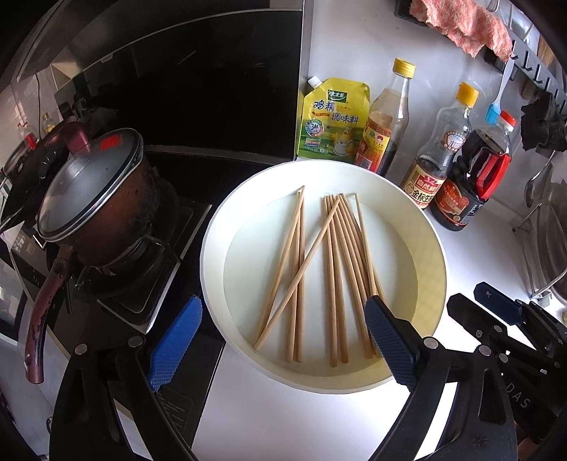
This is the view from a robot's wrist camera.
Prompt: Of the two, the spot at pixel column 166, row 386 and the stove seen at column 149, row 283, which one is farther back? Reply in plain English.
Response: Of the spot at pixel column 166, row 386 and the stove seen at column 149, row 283, the one sitting further away is the stove seen at column 149, row 283.

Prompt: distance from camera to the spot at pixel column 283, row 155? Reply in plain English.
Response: The spot at pixel column 283, row 155 is at a depth of 15.7 inches.

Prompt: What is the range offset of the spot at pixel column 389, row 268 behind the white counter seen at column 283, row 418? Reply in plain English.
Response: The depth gap between the white counter seen at column 283, row 418 and the farther spot at pixel column 389, row 268 is 3.3 inches.

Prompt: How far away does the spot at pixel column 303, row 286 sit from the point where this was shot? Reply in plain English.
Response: Along the camera's viewing axis, the spot at pixel column 303, row 286 is 9.8 inches out.

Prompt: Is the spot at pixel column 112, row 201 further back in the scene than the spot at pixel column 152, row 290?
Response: No.

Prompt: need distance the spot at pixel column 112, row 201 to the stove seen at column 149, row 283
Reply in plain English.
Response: Measured point to point, the spot at pixel column 112, row 201 and the stove seen at column 149, row 283 are 5.5 inches apart.

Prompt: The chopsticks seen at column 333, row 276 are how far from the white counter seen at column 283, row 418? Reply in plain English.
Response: A straight line from the white counter seen at column 283, row 418 to the chopsticks seen at column 333, row 276 would be 7.3 inches long.

